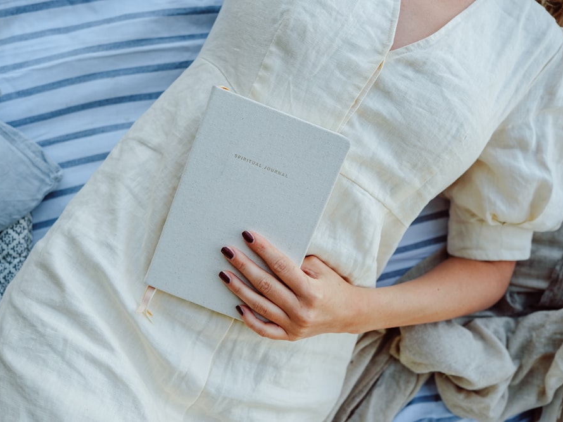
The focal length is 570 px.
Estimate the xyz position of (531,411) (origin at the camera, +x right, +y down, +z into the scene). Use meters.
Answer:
(0.46, 0.37, 1.03)

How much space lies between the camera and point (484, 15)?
2.52ft

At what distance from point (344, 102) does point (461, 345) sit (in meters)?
0.49

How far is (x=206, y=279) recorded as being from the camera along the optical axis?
2.33 ft

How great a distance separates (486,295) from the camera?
0.92m

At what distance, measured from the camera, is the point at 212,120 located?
0.67 metres

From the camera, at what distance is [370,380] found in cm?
101

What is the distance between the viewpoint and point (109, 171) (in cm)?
76

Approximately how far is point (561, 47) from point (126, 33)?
708 mm

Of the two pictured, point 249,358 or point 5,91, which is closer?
point 249,358

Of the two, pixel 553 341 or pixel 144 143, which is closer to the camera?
pixel 144 143

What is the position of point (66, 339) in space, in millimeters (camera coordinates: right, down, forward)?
(-267, 159, 705)

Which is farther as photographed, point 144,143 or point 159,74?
point 159,74

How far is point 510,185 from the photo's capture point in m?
0.81

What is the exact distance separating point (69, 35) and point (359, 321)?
0.70m

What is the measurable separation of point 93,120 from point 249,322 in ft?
1.66

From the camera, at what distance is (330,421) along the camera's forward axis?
0.97 metres

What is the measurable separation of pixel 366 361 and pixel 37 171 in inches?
25.8

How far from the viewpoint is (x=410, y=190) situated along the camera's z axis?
77 centimetres

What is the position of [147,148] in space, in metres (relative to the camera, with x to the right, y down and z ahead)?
(-0.18, -0.08, 0.77)

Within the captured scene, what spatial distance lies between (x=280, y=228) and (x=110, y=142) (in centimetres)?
45
